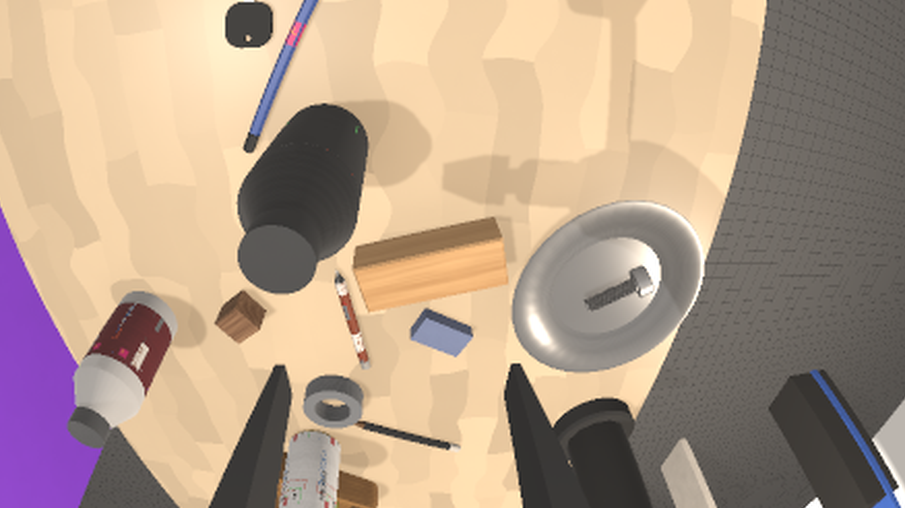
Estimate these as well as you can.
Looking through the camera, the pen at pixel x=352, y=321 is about 34.0 cm away.
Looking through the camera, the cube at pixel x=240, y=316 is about 31.3 cm away.
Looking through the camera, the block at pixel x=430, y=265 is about 28.4 cm away.
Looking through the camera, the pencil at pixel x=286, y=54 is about 22.4 cm away.
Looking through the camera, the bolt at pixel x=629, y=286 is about 31.3 cm away.
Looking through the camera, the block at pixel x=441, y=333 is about 34.4 cm away.
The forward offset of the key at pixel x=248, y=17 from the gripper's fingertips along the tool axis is 16.8 cm.
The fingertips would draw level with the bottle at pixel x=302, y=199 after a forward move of 6.1 cm.
